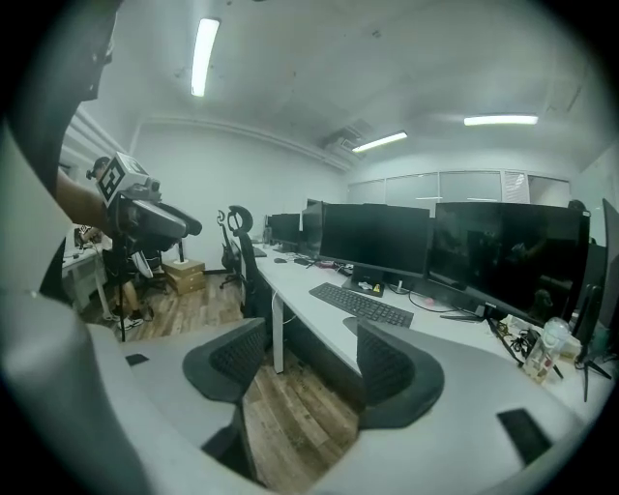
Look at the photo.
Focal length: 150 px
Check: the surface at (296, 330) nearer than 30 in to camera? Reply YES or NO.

NO

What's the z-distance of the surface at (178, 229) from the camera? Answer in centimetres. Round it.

16 cm

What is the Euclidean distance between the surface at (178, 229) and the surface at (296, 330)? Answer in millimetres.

1354 mm

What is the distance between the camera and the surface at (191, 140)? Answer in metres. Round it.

1.92 m

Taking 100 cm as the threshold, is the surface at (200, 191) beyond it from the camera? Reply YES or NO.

YES

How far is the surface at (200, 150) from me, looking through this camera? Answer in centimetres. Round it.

207 cm

